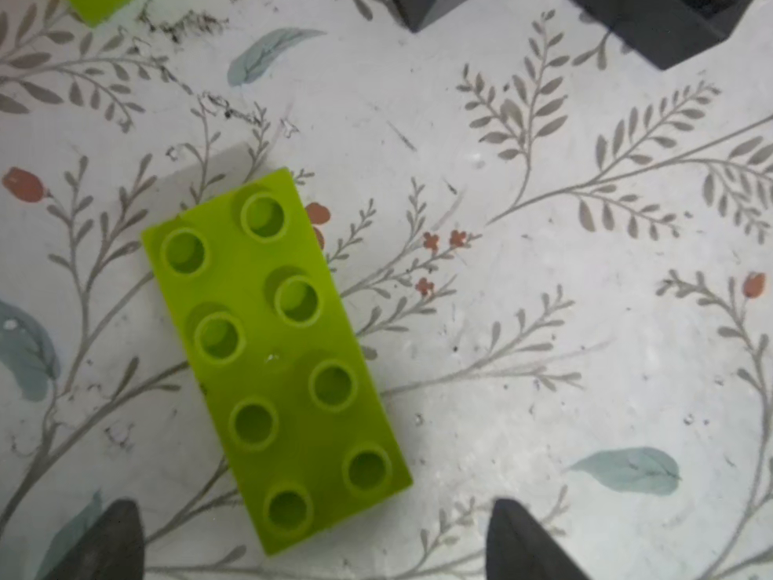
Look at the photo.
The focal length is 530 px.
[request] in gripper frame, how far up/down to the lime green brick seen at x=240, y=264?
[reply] Up by 0.035 m
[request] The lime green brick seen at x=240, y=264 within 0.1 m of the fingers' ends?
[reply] Yep
